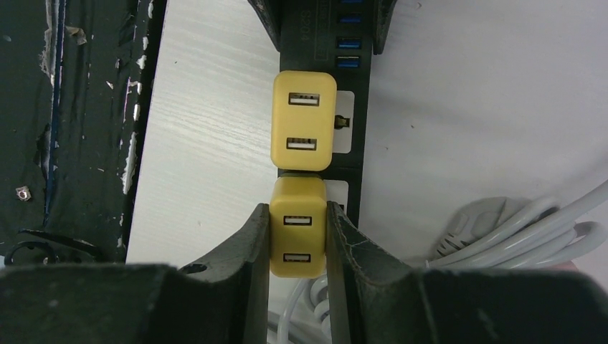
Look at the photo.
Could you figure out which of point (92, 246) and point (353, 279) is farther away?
point (92, 246)

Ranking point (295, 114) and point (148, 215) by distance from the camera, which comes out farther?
point (148, 215)

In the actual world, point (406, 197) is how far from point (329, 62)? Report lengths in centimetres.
10.2

